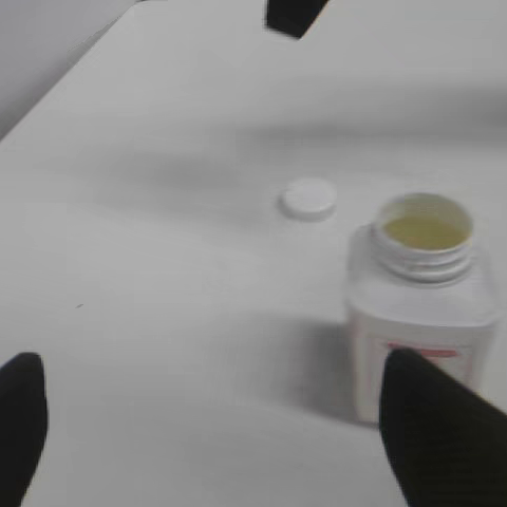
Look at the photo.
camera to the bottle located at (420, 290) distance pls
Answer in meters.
roughly 0.181 m
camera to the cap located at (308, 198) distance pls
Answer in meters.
roughly 0.366 m
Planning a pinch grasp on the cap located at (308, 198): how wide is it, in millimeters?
roughly 39 mm
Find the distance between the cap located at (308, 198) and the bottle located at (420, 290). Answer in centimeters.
roughly 19.1 cm
